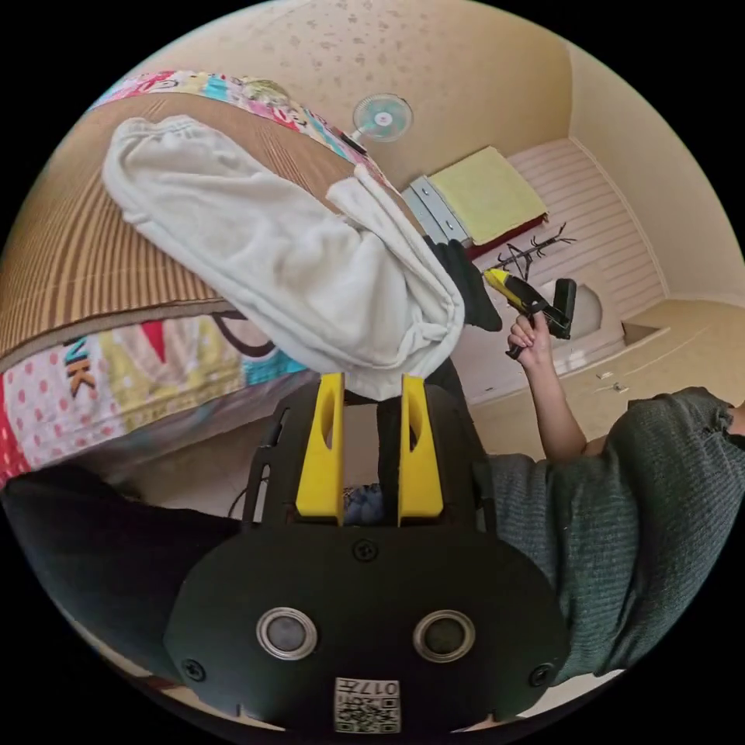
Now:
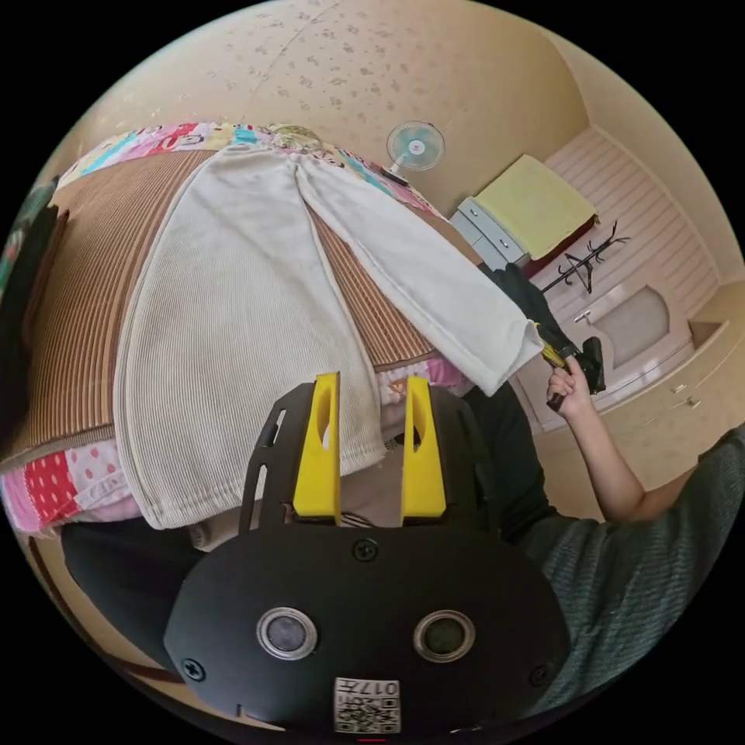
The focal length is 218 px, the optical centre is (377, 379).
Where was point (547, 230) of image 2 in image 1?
[495, 219]
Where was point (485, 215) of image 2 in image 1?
[436, 195]
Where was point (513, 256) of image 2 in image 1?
[456, 237]
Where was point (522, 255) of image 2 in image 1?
[465, 239]
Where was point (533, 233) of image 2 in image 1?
[480, 221]
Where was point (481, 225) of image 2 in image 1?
[430, 204]
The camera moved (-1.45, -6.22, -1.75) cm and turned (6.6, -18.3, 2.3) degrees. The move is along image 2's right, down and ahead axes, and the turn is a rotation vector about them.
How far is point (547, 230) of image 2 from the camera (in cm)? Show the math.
Match in image 1: (495, 219)
Lens distortion: too large to triangulate
Estimated depth: about 142.5 cm
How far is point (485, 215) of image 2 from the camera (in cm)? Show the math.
Match in image 1: (436, 195)
Lens distortion: too large to triangulate
Estimated depth: about 170.8 cm
